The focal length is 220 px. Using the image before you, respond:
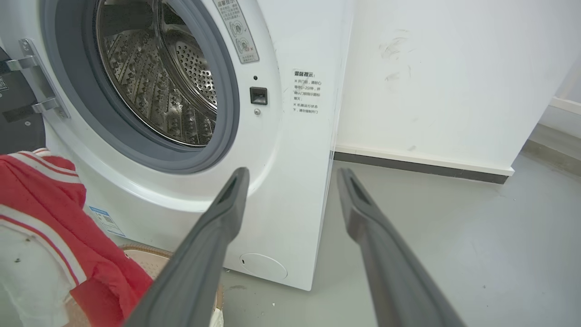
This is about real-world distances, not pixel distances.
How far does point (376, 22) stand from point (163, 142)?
0.712 meters

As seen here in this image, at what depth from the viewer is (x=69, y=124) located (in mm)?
433

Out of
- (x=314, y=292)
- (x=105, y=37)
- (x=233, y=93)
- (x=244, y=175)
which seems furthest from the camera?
(x=314, y=292)

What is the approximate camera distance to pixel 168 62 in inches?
27.67

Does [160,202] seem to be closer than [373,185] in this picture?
Yes

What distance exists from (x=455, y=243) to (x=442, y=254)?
6.6 cm

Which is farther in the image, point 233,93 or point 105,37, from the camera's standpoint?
point 105,37

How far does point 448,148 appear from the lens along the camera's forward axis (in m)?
0.839

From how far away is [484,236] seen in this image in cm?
67.6

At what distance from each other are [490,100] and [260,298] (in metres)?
0.935

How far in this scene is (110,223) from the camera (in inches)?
23.65

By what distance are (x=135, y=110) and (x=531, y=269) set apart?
3.681 feet

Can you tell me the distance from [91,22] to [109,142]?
0.708 ft

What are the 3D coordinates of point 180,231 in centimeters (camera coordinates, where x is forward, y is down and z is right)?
(51.4, 16.4, -25.1)

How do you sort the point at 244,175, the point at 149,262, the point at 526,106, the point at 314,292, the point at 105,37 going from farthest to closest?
1. the point at 526,106
2. the point at 314,292
3. the point at 149,262
4. the point at 105,37
5. the point at 244,175

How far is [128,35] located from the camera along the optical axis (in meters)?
0.541

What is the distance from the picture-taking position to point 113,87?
0.460 m

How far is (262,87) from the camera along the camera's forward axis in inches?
11.09

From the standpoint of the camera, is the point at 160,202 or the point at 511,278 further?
the point at 511,278

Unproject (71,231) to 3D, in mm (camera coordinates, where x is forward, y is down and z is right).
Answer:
(251, 83, -255)

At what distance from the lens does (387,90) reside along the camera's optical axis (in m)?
0.795

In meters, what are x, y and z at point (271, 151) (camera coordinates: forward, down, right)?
(0.329, -0.014, -0.025)

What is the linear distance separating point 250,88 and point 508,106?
89.9 cm
